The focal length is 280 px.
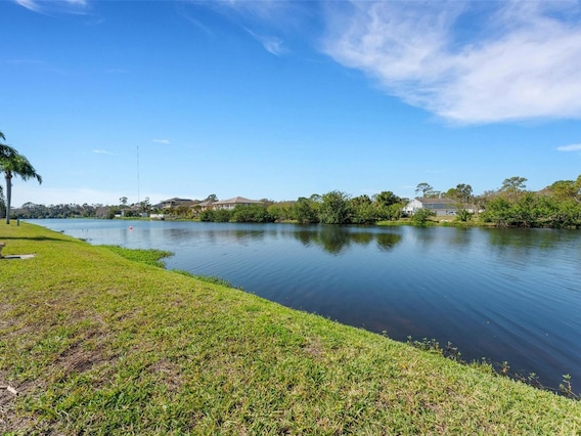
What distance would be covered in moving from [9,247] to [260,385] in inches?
632

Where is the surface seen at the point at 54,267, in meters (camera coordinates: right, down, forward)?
(-7.76, 1.64, 9.12)

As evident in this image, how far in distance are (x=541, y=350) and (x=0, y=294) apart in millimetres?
13567

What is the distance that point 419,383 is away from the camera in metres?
3.95

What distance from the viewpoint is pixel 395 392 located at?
3.70 metres

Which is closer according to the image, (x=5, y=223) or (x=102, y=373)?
(x=102, y=373)

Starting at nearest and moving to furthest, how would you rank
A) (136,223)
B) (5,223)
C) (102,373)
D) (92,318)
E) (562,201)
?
(102,373) → (92,318) → (5,223) → (562,201) → (136,223)

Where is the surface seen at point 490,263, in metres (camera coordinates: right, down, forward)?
(13.31, 3.05, 18.82)

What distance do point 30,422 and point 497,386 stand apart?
19.5 ft

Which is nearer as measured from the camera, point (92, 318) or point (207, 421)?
point (207, 421)

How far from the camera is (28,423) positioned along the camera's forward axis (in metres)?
2.89

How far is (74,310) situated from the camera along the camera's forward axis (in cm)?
560

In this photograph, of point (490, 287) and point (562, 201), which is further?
point (562, 201)

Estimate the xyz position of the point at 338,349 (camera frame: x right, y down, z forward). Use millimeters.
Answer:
(816, 2267, 4832)

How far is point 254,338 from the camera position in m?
4.92

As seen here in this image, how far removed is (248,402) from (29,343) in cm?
373

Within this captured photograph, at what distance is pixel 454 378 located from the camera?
4222 mm

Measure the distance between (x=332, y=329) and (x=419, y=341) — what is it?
341cm

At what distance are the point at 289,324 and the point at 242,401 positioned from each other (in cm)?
248

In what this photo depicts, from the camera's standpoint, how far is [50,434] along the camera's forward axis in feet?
9.14

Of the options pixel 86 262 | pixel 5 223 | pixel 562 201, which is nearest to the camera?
pixel 86 262

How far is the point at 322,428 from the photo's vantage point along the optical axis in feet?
9.98

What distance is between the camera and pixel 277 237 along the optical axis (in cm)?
3529
